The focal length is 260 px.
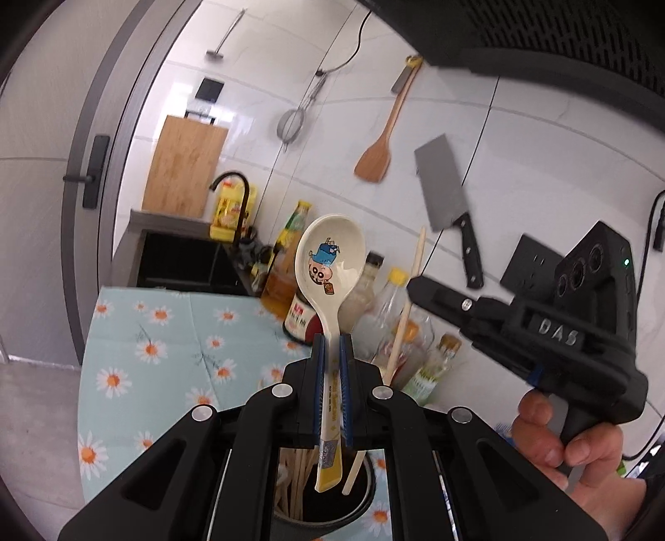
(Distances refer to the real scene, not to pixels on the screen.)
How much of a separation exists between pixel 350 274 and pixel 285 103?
101.8cm

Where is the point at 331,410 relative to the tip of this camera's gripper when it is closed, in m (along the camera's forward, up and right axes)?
(-0.015, -0.031, -0.001)

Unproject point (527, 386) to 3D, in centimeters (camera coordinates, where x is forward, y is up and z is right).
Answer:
(28.0, -16.3, 29.1)

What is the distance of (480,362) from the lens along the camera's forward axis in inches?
13.71

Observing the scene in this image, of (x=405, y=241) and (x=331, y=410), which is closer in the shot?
(x=331, y=410)

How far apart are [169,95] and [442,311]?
1.029 metres

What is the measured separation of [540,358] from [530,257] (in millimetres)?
290

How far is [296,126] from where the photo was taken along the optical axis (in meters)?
0.790

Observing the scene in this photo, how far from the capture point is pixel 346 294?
0.441 feet

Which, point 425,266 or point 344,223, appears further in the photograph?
point 425,266

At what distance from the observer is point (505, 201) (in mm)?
333

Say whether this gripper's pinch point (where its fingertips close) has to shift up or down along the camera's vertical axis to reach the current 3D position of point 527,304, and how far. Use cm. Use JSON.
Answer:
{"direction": "up", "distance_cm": 2.3}

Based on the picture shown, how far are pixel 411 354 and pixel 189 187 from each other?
91.0 cm

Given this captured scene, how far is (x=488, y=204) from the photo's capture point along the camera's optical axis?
1.168 ft

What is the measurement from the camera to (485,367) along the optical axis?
0.340m

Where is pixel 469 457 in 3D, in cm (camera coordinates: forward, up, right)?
(4.6, -4.5, 3.4)

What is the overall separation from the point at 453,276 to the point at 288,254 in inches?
13.97

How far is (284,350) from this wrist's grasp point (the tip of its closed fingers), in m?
0.411

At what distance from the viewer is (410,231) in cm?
47.6

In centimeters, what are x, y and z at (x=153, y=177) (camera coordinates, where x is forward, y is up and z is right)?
(70.4, 36.2, -64.9)

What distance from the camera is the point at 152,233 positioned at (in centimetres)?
73.6

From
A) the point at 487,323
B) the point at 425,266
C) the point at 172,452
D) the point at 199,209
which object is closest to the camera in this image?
the point at 172,452

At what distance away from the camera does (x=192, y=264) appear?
88.8 cm

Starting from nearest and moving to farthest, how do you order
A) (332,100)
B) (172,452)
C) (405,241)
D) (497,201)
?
(172,452)
(497,201)
(405,241)
(332,100)

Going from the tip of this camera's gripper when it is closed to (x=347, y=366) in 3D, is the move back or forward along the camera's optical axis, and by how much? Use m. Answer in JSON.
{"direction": "back", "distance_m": 0.037}

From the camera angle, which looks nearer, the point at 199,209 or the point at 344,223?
the point at 344,223

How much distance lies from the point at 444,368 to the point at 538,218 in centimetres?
27.7
